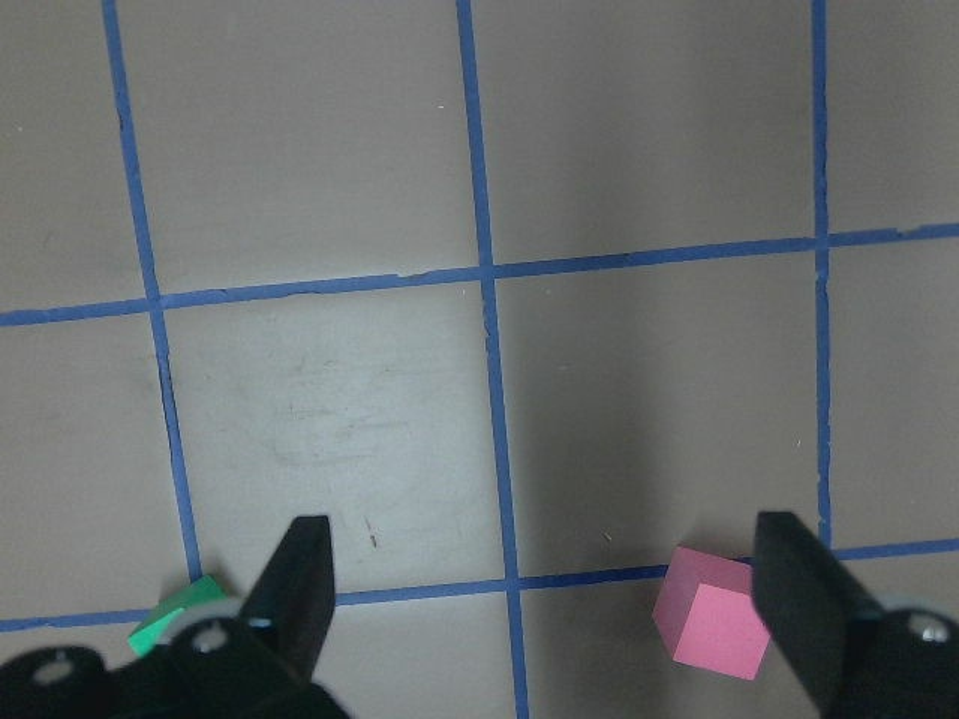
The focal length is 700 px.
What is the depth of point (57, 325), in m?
0.511
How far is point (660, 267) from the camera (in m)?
0.506
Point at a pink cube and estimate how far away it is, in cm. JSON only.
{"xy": [708, 620], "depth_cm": 48.5}
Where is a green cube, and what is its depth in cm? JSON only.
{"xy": [204, 590], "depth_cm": 52.8}
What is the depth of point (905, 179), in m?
0.497
